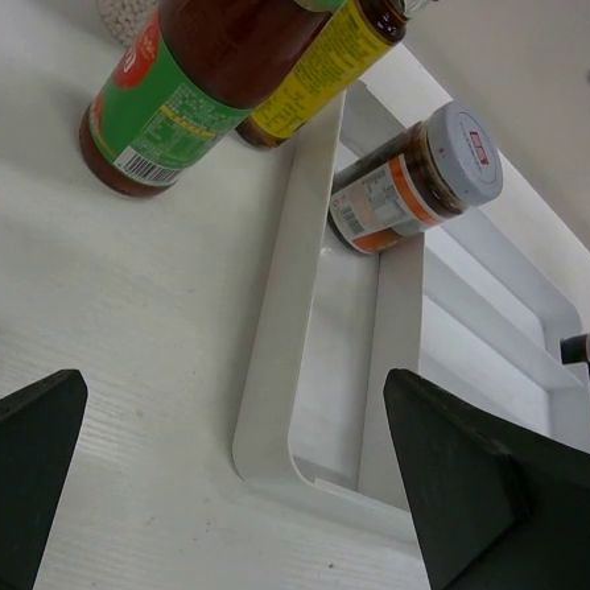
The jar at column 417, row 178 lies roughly 20.2cm from the fingertips.
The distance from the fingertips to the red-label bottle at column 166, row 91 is 11.8cm.
